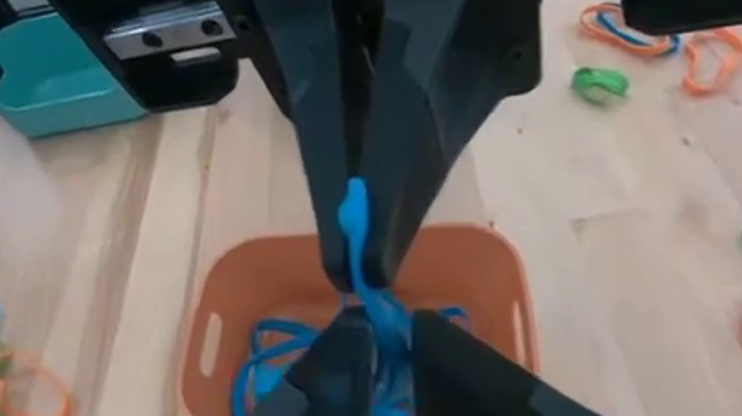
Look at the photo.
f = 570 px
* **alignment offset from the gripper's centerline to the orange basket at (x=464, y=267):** 5.3 cm right and 6.1 cm down
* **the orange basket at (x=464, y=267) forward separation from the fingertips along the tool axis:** 16.9 cm
